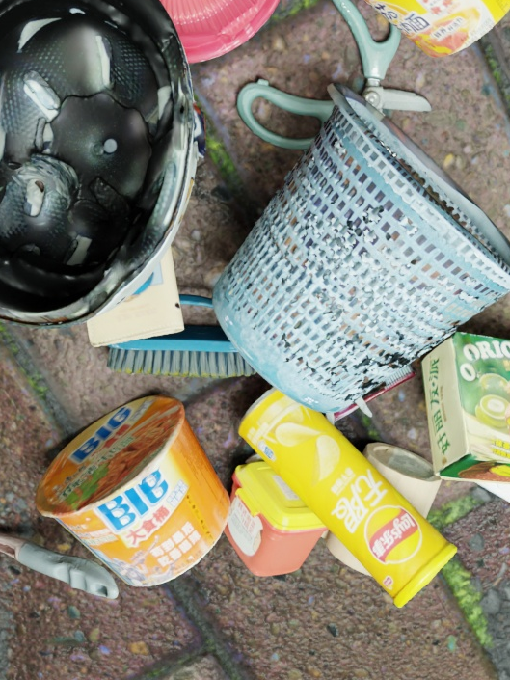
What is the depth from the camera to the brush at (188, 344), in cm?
79.2
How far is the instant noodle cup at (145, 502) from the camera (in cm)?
79.1
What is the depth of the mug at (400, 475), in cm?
85.5
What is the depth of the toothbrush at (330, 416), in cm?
85.3
